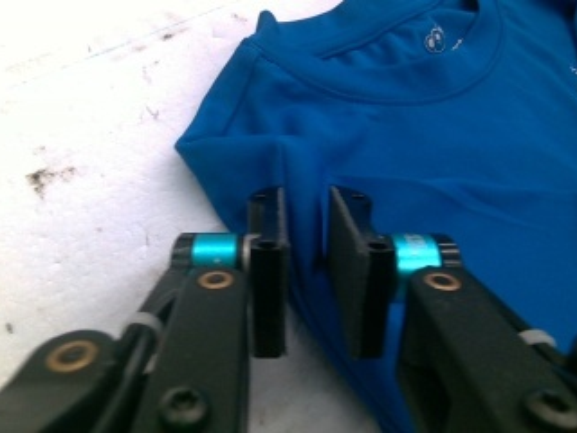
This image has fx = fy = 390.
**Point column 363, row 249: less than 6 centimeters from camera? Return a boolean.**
false

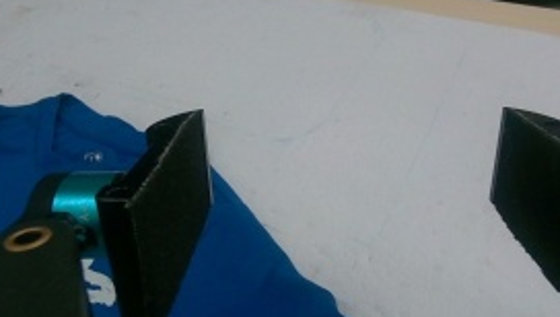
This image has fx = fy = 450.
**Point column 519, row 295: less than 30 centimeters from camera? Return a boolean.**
true

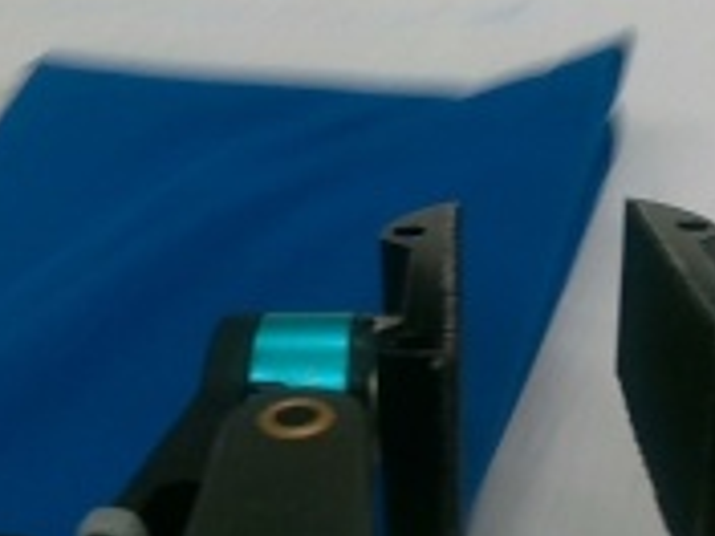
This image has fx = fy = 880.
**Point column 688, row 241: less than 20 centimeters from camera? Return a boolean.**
true

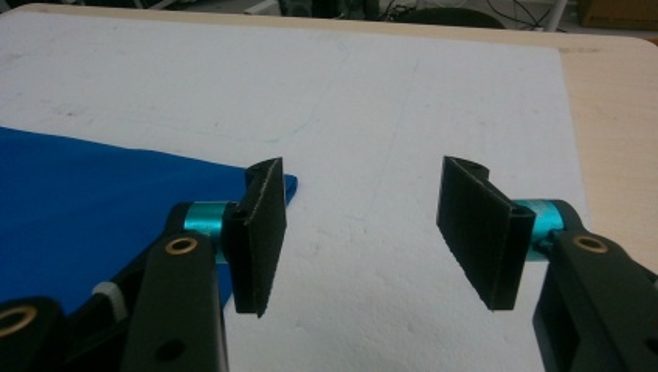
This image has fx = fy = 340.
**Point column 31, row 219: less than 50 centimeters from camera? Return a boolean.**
true

